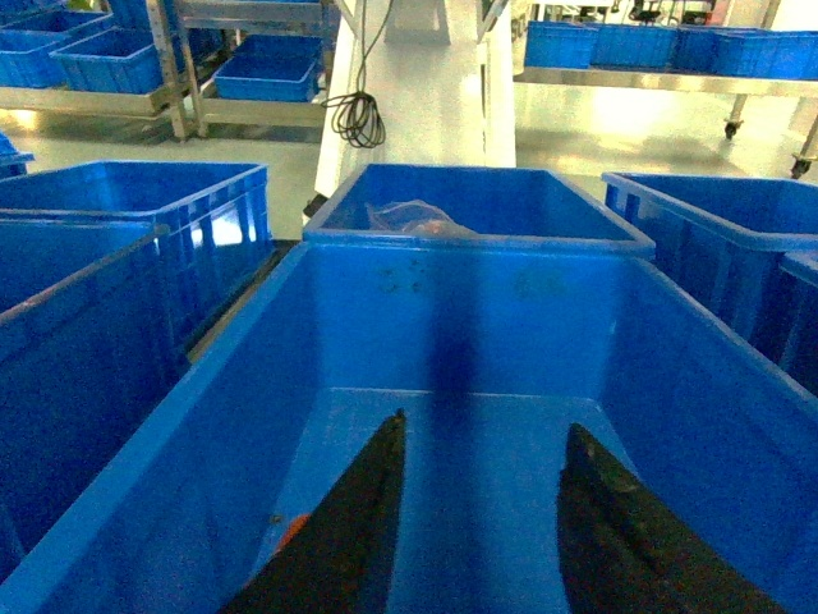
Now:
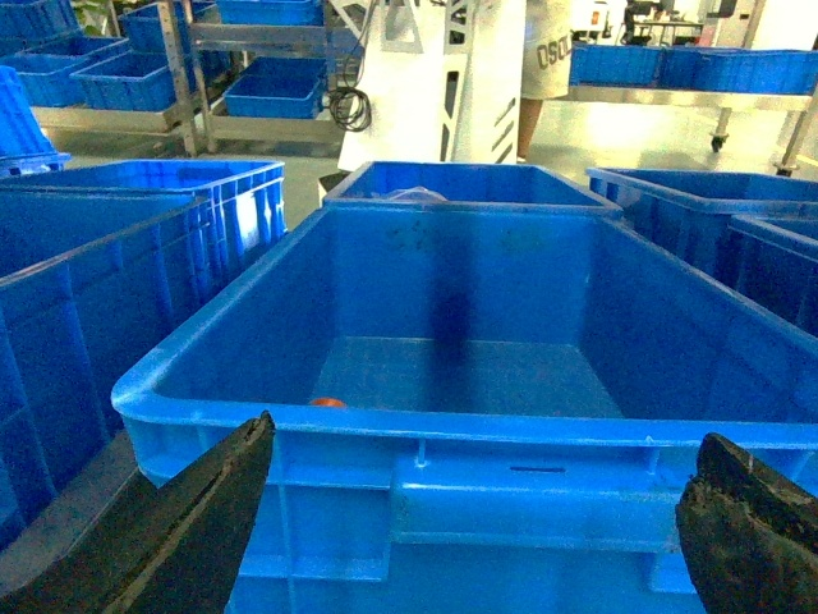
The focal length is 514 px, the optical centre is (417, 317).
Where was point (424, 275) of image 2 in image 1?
[422, 321]
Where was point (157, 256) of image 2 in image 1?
[100, 311]
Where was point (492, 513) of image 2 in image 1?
out of view
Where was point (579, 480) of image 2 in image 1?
out of view
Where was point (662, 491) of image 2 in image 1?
out of view
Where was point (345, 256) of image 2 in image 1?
[330, 299]
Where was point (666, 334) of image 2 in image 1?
[723, 436]
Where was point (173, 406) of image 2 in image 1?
out of view
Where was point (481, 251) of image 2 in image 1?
[489, 294]
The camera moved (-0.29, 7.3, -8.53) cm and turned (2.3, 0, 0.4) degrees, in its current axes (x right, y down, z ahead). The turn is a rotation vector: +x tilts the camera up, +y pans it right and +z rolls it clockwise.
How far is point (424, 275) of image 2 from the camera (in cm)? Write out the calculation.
In image 1: (422, 321)
Lens distortion: small
With the camera's turn undone = (422, 321) rotated by (-2.3, 0, -0.4) degrees = (422, 342)
Shift in y = 342 − 275 = 67 px
Pixels from centre = 342 − 317 = 25 px
Depth = (focal length × move down − pixels from centre × move ahead) ÷ shift = (514 × 7.3 − 25 × (-8.53)) ÷ 67 = (3752.2 − (-213.25)) ÷ 67 = 3965.45 ÷ 67 = 59.2 cm
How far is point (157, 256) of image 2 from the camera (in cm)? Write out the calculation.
In image 1: (100, 311)
Lens distortion: small
With the camera's turn undone = (100, 311) rotated by (-2.3, 0, -0.4) degrees = (100, 334)
Shift in y = 334 − 256 = 78 px
Pixels from centre = 334 − 317 = 17 px
Depth = (focal length × move down − pixels from centre × move ahead) ÷ shift = (514 × 7.3 − 17 × (-8.53)) ÷ 78 = (3752.2 − (-145.01)) ÷ 78 = 3897.21 ÷ 78 = 50.0 cm
